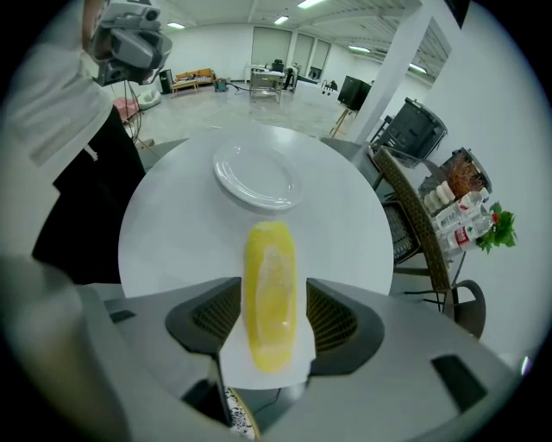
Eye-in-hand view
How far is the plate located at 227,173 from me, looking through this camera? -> Around 208mm
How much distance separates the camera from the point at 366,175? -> Around 1397mm
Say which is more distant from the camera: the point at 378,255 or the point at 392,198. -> The point at 392,198
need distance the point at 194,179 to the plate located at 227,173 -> Around 59mm
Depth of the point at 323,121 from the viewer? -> Around 2669mm
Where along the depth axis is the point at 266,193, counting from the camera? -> Around 206mm
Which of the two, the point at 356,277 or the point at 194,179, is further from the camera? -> The point at 194,179
